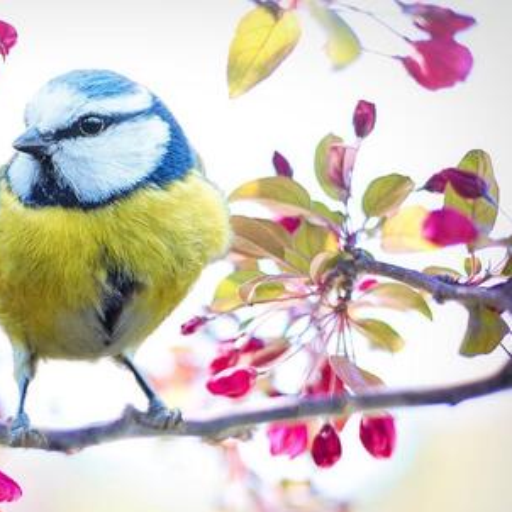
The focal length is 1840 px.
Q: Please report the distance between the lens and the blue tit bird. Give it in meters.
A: Approx. 0.454 metres
